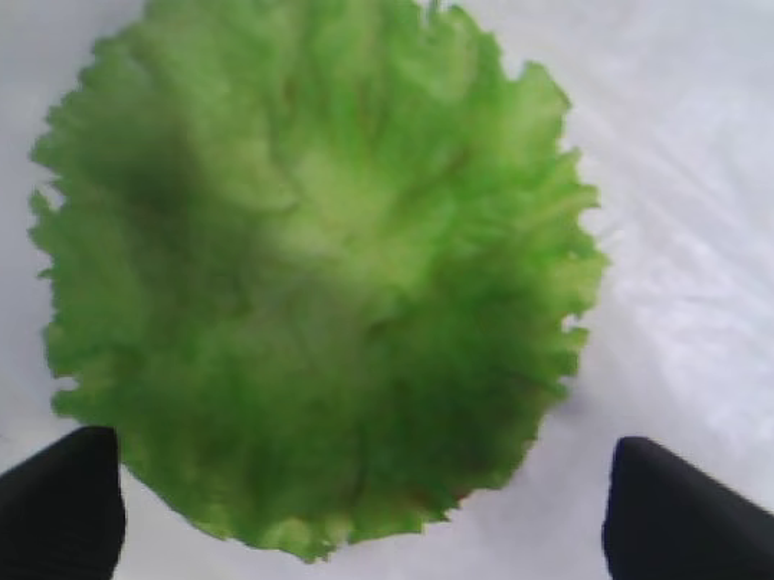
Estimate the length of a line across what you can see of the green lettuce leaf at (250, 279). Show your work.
True size ≈ 11.2 cm
Endpoints: (51, 279), (599, 279)
Apparent size = 599 − 51 = 548 px
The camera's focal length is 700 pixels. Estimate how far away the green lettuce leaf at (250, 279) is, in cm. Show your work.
Distance = focal length × true size / apparent size = 700 × 11.2 / 548 = 14.3 cm
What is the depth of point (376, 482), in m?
0.145
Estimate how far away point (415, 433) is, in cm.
14.2
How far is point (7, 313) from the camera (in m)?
0.177
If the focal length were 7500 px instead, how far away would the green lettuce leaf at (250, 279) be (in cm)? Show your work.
Distance = focal length × true size / apparent size = 7500 × 11.2 / 548 = 153.3 cm
